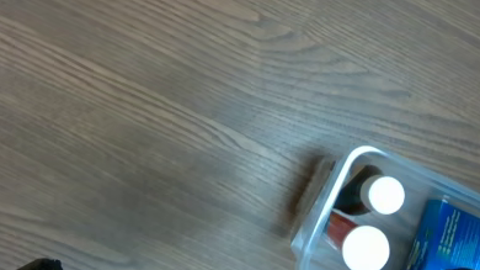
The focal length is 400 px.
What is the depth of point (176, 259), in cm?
40.6
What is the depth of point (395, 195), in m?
0.31
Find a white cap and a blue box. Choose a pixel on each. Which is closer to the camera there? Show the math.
White cap: at (364, 247), depth: about 28.3 cm
Blue box: at (460, 241), depth: about 40.2 cm
Depths: 28.3 < 40.2
Answer: white cap
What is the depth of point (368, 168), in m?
0.34
